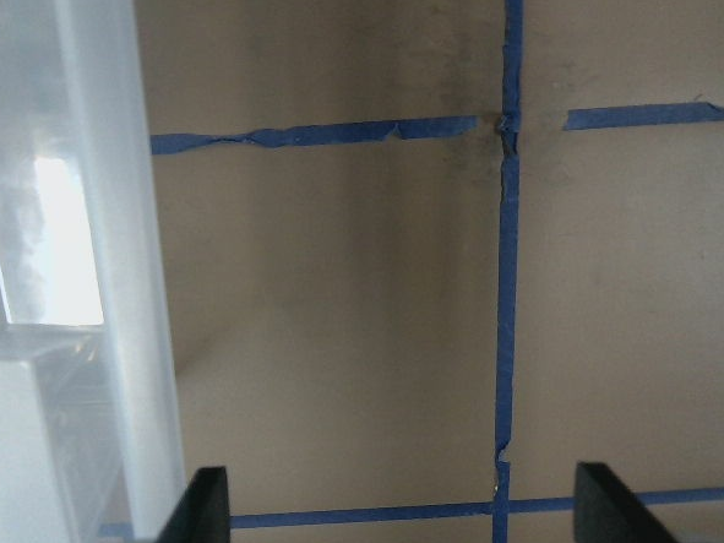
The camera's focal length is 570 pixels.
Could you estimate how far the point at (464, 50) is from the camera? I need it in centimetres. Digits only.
28.1
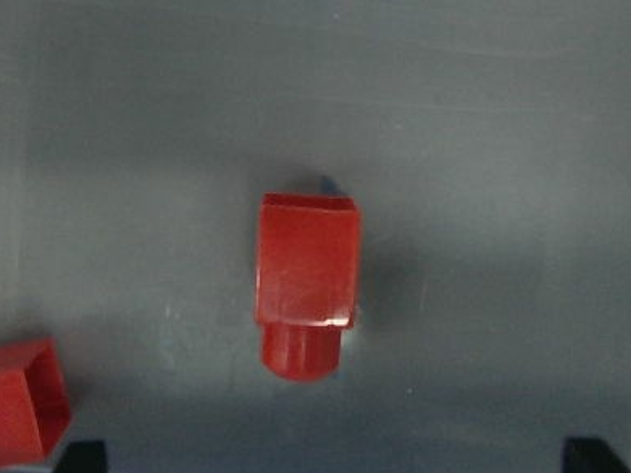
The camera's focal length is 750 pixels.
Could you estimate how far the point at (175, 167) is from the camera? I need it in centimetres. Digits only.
25.3
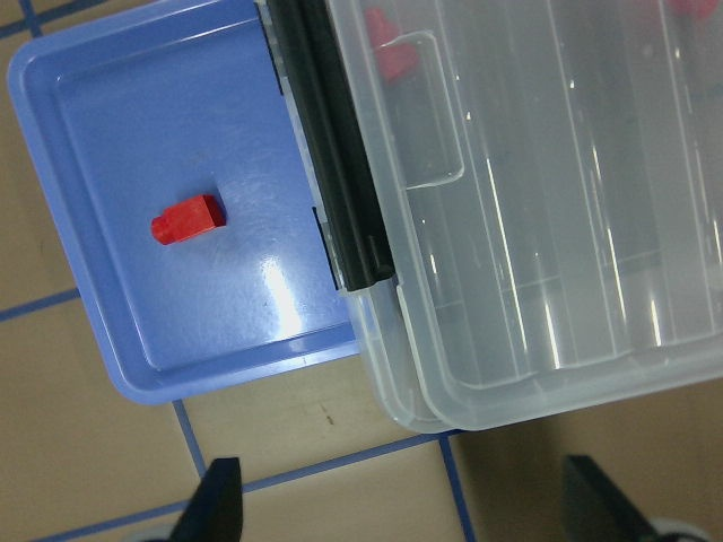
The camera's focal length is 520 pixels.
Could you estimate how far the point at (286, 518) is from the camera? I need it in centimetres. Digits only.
52.9
